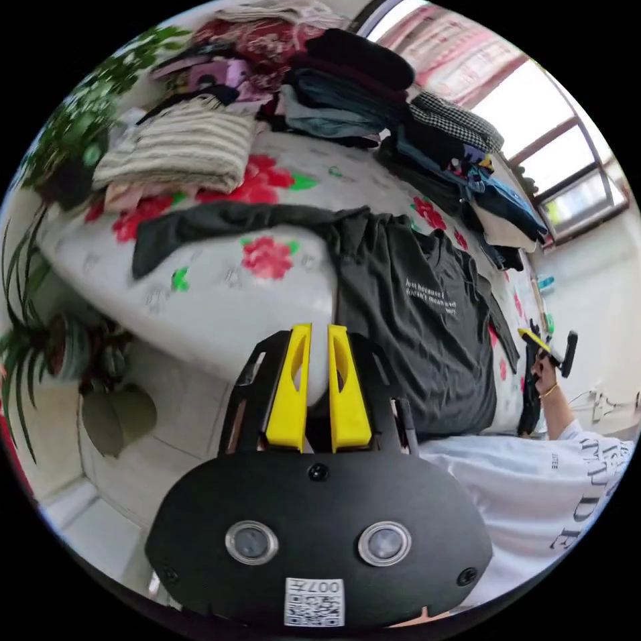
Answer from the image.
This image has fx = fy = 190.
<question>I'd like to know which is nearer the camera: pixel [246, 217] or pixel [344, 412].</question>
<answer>pixel [344, 412]</answer>
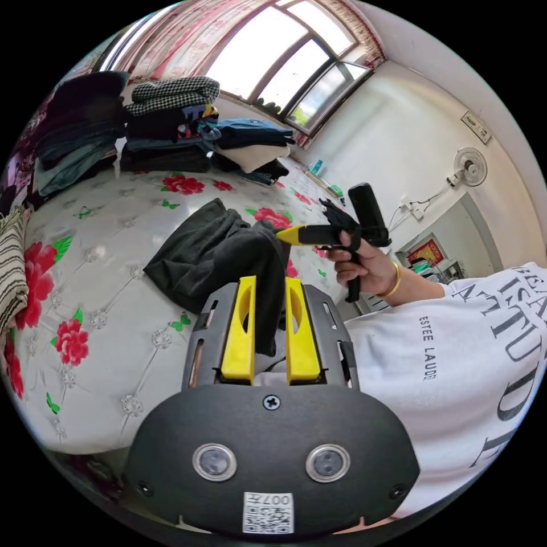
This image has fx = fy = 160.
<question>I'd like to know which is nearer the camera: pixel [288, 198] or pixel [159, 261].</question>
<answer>pixel [159, 261]</answer>
